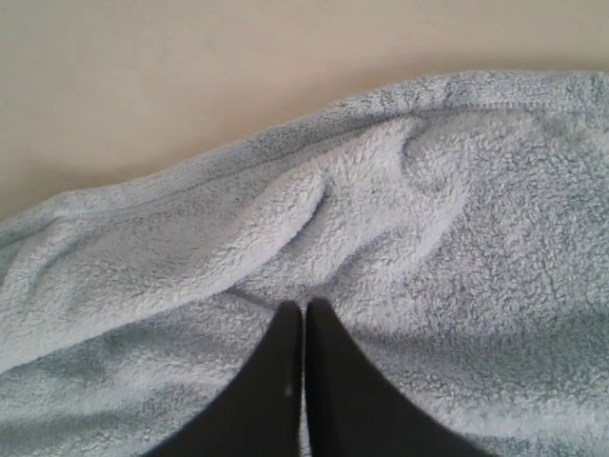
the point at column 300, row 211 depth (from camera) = 24.0 cm.
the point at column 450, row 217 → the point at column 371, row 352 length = 7.4 cm.
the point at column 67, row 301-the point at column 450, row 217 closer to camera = The point at column 450, row 217.
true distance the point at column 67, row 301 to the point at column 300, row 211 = 15.3 cm.
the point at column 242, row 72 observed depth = 26.9 cm.
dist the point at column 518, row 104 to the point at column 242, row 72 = 14.6 cm.
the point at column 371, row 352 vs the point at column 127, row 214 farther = The point at column 127, row 214.
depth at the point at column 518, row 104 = 22.1 cm.
